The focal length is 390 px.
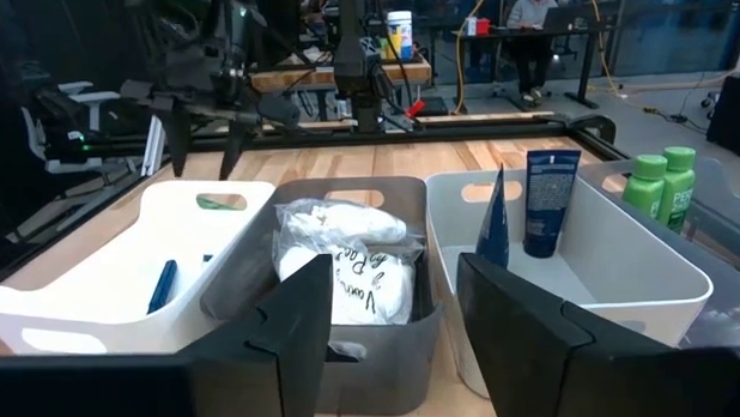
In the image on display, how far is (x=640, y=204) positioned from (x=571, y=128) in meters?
0.42

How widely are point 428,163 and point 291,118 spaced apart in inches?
10.36

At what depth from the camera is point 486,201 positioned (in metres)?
0.38

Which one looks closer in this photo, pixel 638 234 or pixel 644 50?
pixel 638 234

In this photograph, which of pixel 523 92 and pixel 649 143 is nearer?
pixel 649 143

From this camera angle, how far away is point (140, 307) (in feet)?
1.11

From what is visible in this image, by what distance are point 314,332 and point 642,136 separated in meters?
3.92

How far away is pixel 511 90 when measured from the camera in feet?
13.84

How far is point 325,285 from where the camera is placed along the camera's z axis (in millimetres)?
92

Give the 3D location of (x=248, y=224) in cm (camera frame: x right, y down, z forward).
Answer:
(-9.6, 1.3, 30.6)

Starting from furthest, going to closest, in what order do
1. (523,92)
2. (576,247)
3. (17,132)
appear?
(523,92), (17,132), (576,247)

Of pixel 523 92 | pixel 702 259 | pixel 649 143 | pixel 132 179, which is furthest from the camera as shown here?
pixel 523 92

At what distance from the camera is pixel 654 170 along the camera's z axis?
315mm

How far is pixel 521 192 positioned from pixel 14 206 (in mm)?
3064

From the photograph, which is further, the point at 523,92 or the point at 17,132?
the point at 523,92

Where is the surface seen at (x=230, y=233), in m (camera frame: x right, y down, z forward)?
(-0.140, 0.025, 0.390)

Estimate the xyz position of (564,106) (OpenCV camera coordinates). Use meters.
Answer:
(1.912, -1.008, 3.848)

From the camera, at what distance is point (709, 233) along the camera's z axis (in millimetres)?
391

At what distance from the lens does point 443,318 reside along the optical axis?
1.019ft

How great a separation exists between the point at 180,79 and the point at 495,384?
0.41m

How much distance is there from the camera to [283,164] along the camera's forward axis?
2.155 feet

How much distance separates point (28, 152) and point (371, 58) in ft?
9.38

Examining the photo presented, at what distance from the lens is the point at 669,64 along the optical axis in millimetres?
4357
